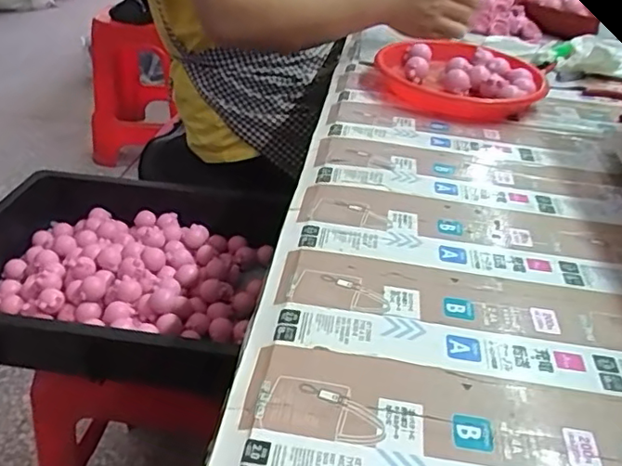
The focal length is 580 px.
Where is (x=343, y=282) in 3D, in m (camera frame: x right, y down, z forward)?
(0.022, 0.034, 0.395)

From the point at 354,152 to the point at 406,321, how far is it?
0.790 ft

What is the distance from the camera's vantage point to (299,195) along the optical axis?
488 mm

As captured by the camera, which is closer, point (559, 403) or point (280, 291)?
point (559, 403)

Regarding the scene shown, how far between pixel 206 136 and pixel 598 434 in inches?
34.06

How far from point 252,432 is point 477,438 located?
0.377 feet

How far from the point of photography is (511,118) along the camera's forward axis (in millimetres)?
675

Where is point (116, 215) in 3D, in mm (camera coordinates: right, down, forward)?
(-296, -26, 889)

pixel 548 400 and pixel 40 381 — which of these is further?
pixel 40 381

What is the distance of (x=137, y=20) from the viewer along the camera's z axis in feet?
7.158

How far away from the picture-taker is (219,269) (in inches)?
30.85

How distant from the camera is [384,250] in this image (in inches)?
16.90

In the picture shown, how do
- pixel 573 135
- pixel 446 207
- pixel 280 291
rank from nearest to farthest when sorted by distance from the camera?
pixel 280 291 → pixel 446 207 → pixel 573 135

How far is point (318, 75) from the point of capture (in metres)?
1.065

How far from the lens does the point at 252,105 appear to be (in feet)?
3.321

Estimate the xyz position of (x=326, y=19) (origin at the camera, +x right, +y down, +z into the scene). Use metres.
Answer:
(0.021, -0.288, 0.791)

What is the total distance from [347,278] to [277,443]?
13.9 centimetres

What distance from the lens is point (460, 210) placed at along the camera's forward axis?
0.491 metres

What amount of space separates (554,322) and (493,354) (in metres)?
0.062

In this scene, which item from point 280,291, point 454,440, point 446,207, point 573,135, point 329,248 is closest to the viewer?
point 454,440

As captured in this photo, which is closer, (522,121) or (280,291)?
(280,291)

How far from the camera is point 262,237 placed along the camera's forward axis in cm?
85.9

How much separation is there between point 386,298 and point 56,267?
1.732 ft
